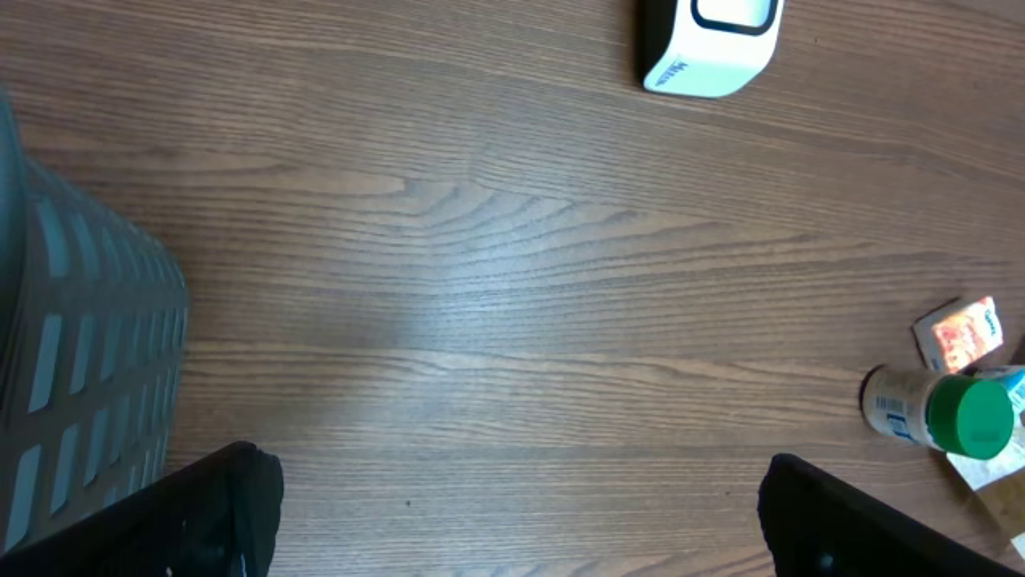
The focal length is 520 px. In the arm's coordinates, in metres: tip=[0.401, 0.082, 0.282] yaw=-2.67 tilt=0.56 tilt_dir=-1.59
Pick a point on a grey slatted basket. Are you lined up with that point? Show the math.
Grey slatted basket: at (69, 282)
Spot straight below the gripper: (396, 346)
Gap right in the picture ≈ -0.110 m
Gap up in the picture ≈ 0.036 m
Picture right, in the arm's axes = (cos(yaw), sin(yaw)) = (cos(-2.67), sin(-2.67)) = (-0.891, -0.454)
Picture up, in the arm's axes = (-sin(yaw), cos(yaw)) = (0.454, -0.891)
Move = gap right × picture right + gap up × picture up = -0.110 × (-0.891, -0.454) + 0.036 × (0.454, -0.891) = (0.114, 0.018) m
New position = tip + move = (0.401, 0.082) + (0.114, 0.018) = (0.515, 0.100) m
Length of the move = √(0.114² + 0.018²) = 0.115 m
Lined up (within 0.02 m)? 0.115 ≥ 0.02, so no
